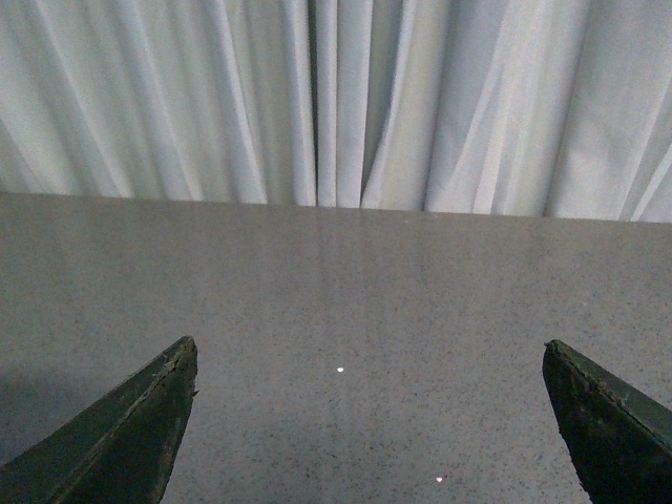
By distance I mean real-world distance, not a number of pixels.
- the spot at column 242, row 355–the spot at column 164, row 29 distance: 19.1 inches
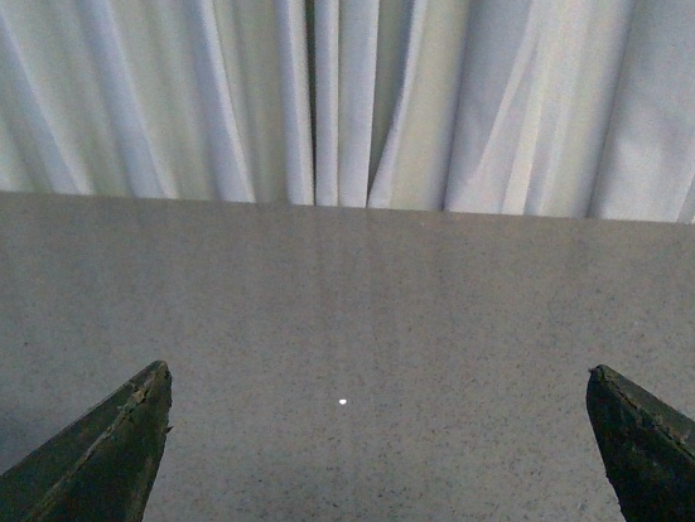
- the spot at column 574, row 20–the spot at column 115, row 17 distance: 20.4 inches
